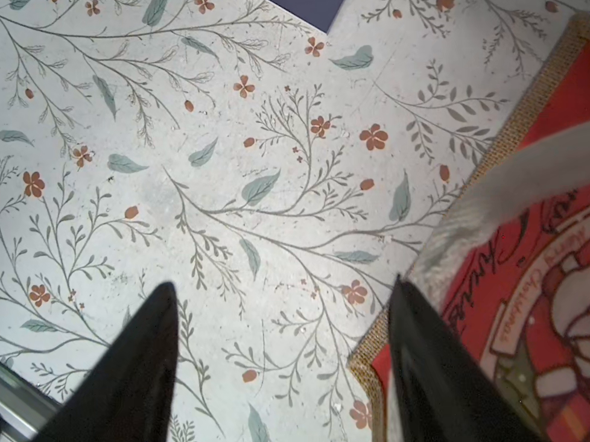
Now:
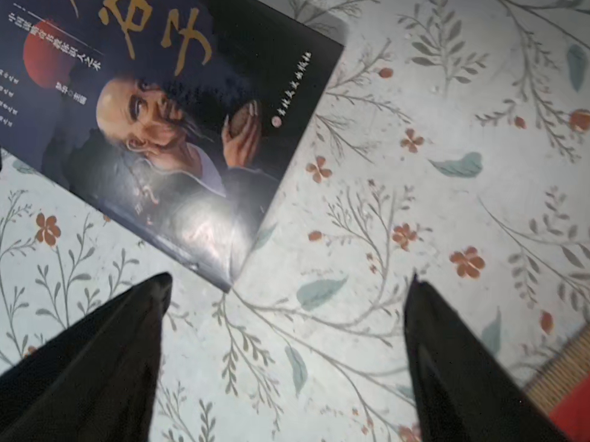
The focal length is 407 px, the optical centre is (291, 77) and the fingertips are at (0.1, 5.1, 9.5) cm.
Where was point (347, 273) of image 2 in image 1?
[279, 168]
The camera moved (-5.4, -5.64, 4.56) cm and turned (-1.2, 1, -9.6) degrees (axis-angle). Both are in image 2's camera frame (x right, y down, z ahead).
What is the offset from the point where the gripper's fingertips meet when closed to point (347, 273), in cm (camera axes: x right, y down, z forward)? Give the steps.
In image 1: (279, 168)
Lens distortion: small
With the camera's turn undone = (279, 168) rotated by (1.2, -1, 9.6) degrees = (258, 155)
Parallax in y = 155 − 273 = -118 px
Pixels from centre = 155 − 77 = 78 px
Depth = (focal length × move down − pixels from centre × move ahead) / parallax = (407 × (-5.64) − 78 × 4.56) / (-118) = (-2295.48 − 355.68) / (-118) = -2651.16 / (-118) = 22.5 cm
Right of the camera ≈ 3.1 cm
Down from the camera ≈ 10.1 cm
Offset = (right, down, depth) − fingertips = (3.1, 10.1, 22.5) − (0.1, 5.1, 9.5) = (3.0, 5.0, 13.0) cm
Between the fingers? no
